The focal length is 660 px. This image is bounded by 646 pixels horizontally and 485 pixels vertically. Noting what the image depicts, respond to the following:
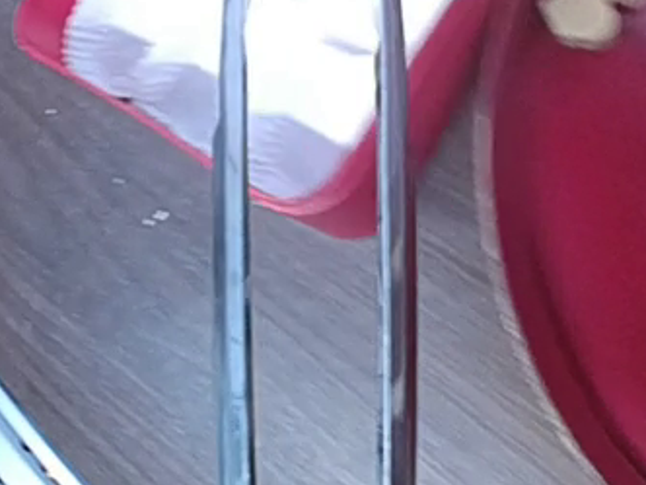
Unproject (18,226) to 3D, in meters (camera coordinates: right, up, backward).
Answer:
(-0.161, 0.010, -0.326)

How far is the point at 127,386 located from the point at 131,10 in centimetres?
17.5

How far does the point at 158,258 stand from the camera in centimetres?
28.6

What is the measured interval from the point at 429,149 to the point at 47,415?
219 millimetres

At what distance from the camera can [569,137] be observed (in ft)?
0.731

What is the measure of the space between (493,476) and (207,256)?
0.145 m

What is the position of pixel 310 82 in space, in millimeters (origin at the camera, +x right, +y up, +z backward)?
(-5, 63, -257)

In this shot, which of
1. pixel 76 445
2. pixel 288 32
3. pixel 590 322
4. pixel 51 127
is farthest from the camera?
pixel 51 127

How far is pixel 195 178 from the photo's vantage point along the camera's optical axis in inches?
11.22

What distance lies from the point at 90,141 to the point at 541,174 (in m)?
0.214

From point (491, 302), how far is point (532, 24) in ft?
0.331

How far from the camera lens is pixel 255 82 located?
253mm

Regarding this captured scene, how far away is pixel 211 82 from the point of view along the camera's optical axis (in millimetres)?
283

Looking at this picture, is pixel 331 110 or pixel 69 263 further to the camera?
pixel 69 263

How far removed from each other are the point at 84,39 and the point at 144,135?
0.197 feet

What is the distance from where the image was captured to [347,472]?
238mm

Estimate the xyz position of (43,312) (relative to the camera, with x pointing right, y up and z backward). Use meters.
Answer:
(-0.140, -0.034, -0.309)

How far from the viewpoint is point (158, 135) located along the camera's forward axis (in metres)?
0.297

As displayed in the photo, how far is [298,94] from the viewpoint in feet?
0.854

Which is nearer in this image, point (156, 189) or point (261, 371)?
point (261, 371)

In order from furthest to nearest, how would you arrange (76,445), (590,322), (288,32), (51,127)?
(51,127), (76,445), (288,32), (590,322)

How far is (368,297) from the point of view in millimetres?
246

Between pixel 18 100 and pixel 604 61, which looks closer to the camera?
pixel 604 61
